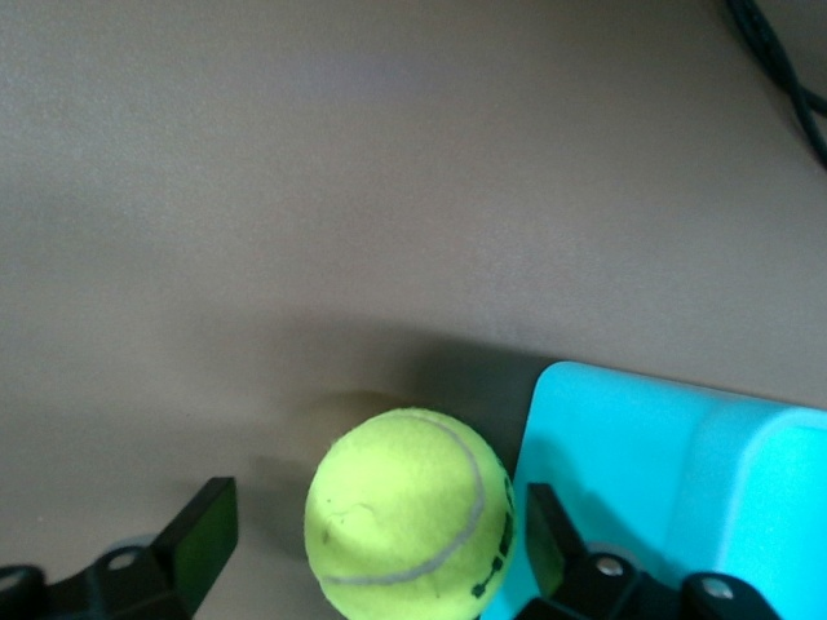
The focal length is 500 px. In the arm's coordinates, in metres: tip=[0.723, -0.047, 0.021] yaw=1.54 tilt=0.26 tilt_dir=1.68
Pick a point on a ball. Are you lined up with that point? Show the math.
Ball: at (407, 517)
Spot straight below the gripper: (383, 493)
Offset right in the image ≈ 0.001 m
Offset up in the image ≈ 0.008 m (as if seen from straight overhead; perspective puts the point's pixel below the landing spot)
Image right, in the arm's axes = (cos(yaw), sin(yaw)) = (cos(1.54), sin(1.54)) = (0.031, 1.000)
Image up, in the arm's axes = (-sin(yaw), cos(yaw)) = (-1.000, 0.031)
Move = offset right × image right + offset up × image up = 0.001 × (0.031, 1.000) + 0.008 × (-1.000, 0.031) = (-0.008, 0.001) m
Goal = tip + move = (0.723, -0.047) + (-0.008, 0.001) = (0.715, -0.046) m
Distance to move = √((-0.008)² + 0.001²) = 0.008 m
Lined up (within 0.02 m)? 0.008 < 0.02, so yes
